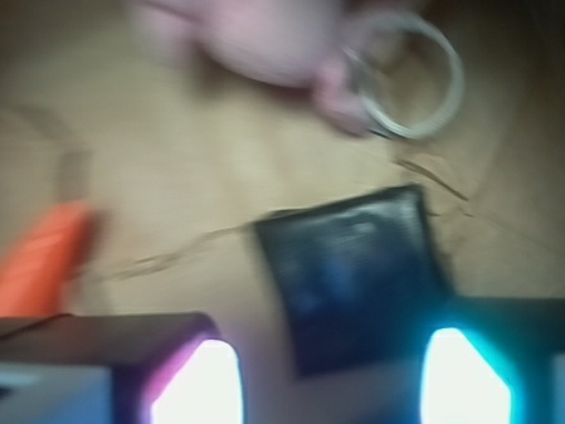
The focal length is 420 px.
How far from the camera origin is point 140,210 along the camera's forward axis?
0.13 meters

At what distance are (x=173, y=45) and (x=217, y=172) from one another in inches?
1.59

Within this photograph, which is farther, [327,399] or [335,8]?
[327,399]

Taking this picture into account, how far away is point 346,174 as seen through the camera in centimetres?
12.3

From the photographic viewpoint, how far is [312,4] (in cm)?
9.2

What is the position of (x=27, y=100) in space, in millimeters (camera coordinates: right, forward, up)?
(-84, 135, 36)

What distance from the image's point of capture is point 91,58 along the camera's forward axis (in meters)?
0.13

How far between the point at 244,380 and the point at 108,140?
85mm

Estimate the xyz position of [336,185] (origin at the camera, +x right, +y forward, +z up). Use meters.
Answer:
(0.016, 0.123, 0.008)

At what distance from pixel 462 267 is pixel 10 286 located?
128mm

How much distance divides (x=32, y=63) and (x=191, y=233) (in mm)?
77

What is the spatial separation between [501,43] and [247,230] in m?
0.09

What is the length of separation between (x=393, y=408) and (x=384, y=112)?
8.4cm

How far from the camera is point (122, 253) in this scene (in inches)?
5.16

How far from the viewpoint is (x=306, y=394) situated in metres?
0.12

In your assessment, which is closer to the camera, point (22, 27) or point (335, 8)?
point (335, 8)

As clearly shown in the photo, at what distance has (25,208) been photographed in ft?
0.44

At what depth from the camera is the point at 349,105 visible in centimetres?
10.9

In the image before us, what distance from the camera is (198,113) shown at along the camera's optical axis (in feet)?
0.42

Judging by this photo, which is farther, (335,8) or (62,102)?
(62,102)

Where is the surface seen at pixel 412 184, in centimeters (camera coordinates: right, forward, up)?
(3.7, 11.9, 0.8)
